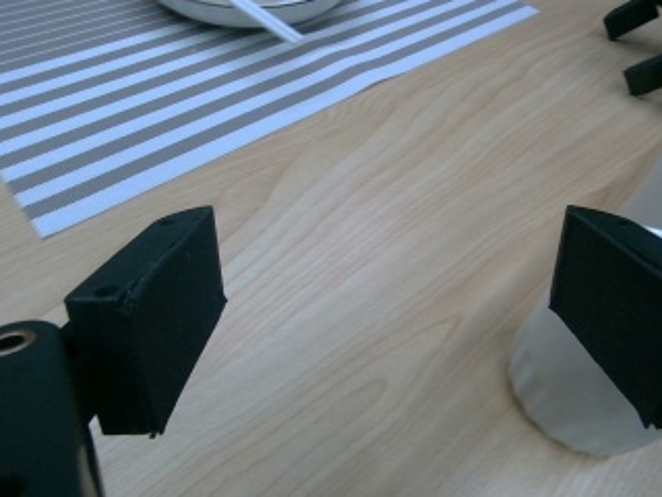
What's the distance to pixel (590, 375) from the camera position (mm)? 143
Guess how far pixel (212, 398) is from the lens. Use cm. 18.0
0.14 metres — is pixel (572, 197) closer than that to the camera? no
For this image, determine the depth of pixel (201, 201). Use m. 0.243
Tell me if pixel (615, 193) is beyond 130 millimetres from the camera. yes
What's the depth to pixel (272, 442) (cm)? 17.1
